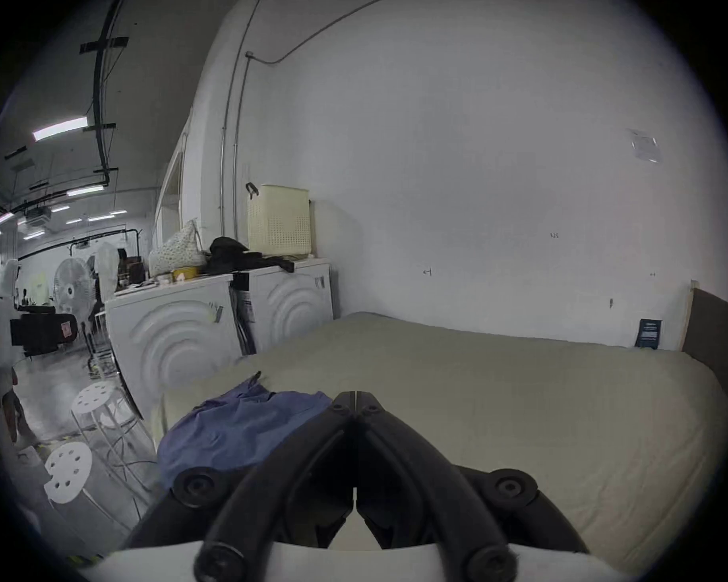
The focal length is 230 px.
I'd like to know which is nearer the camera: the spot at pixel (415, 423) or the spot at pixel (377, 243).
the spot at pixel (415, 423)
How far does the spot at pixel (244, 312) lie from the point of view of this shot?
0.99m
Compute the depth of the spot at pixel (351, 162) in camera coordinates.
1.30m
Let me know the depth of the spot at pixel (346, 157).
1.32m
